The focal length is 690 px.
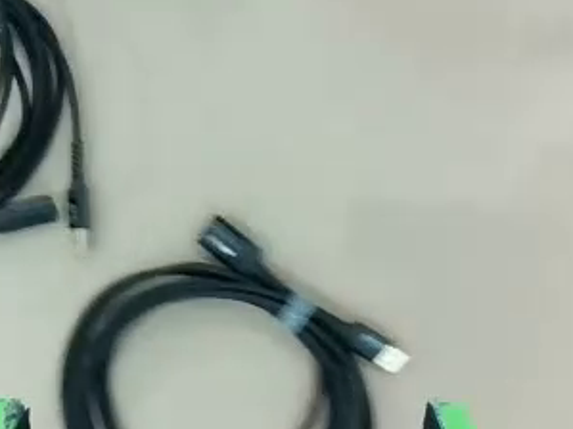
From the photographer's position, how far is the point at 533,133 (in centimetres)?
35.8

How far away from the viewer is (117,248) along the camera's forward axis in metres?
0.345

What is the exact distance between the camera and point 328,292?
35.1 centimetres

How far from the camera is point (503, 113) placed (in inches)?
14.05

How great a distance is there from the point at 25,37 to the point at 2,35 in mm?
14

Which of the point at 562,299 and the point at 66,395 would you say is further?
the point at 562,299

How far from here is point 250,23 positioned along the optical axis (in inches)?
13.75

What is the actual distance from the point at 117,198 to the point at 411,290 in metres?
0.158

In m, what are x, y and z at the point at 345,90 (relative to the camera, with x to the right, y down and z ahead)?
(0.031, -0.063, 0.352)

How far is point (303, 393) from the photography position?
350 mm

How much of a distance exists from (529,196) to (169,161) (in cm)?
19.1

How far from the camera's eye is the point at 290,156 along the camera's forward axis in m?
0.351

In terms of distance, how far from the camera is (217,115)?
0.348m

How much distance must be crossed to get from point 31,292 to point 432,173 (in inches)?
8.55

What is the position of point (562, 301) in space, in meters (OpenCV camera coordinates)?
(0.152, 0.046, 0.359)

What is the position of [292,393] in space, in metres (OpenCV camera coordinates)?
(0.004, 0.092, 0.350)

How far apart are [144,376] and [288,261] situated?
0.095 metres

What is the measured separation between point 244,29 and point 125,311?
0.510ft

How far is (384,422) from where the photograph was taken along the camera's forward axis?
0.352 meters
